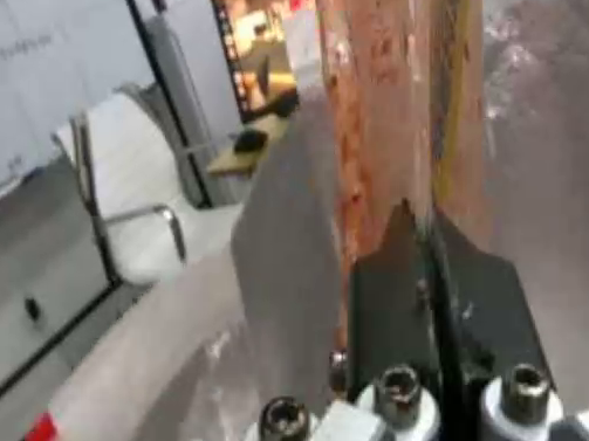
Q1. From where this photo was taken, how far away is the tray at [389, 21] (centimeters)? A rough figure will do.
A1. 15 cm

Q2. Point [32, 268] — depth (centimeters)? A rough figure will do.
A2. 295 cm

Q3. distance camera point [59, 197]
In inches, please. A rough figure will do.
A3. 121 in

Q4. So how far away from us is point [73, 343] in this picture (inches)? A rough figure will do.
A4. 118 in

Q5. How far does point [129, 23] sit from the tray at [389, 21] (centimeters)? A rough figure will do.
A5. 336 cm

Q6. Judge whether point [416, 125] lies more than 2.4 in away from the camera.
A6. yes

